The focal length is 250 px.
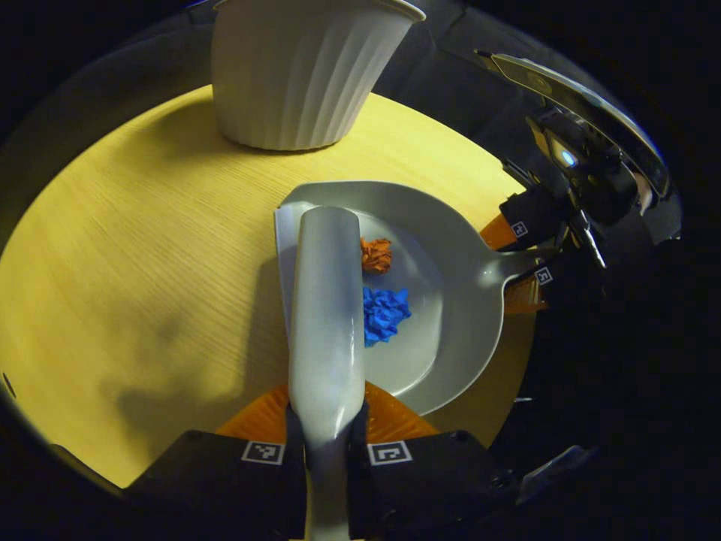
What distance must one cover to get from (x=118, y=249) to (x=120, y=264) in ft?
0.06

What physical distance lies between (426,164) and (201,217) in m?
0.29

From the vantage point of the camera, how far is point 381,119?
322mm

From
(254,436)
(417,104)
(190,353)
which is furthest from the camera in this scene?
(417,104)

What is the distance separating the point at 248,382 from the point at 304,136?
26.9cm

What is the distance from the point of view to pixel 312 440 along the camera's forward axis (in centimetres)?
8.5

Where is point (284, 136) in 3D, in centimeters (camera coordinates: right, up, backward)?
(-7.3, 16.1, -20.6)

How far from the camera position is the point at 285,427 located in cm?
8.1

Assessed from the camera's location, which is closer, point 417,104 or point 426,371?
point 426,371

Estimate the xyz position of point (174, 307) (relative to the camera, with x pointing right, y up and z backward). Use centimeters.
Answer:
(-14.6, -3.4, -14.7)

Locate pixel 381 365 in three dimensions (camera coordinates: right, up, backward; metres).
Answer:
(0.019, -0.087, -0.181)

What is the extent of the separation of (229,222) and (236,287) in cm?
7.1

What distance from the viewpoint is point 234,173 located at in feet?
0.69

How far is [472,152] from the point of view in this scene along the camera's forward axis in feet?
1.20

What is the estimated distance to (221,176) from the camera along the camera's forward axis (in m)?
0.20

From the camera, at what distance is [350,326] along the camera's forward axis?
0.12 m

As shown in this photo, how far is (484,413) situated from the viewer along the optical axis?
0.663 ft

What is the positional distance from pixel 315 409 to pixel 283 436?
22 mm

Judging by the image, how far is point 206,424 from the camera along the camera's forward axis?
0.12m

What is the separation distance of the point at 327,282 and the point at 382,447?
0.306 feet

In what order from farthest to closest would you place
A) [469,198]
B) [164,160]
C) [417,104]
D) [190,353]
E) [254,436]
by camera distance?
[417,104], [469,198], [164,160], [190,353], [254,436]

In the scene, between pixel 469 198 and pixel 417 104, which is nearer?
pixel 469 198

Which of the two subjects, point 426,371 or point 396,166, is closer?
point 426,371
